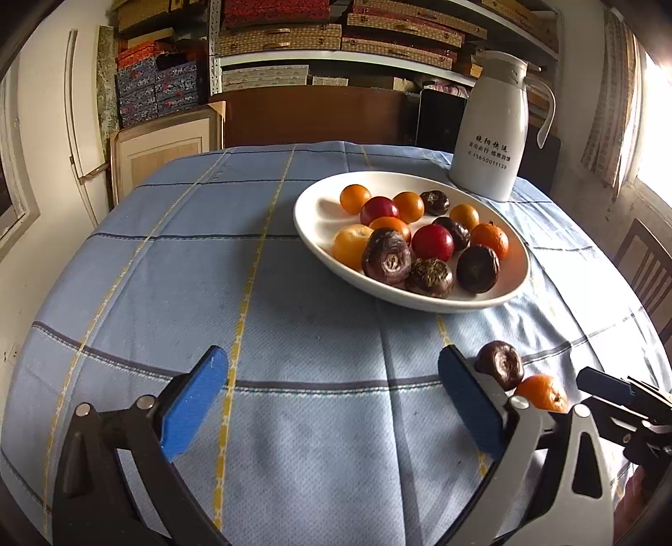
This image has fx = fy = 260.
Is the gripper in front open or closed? It is open
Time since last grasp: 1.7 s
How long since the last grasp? It has been 1.7 s since the last grasp.
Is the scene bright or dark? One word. Bright
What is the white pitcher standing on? The cloth-covered table
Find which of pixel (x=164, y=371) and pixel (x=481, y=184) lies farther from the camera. Pixel (x=481, y=184)
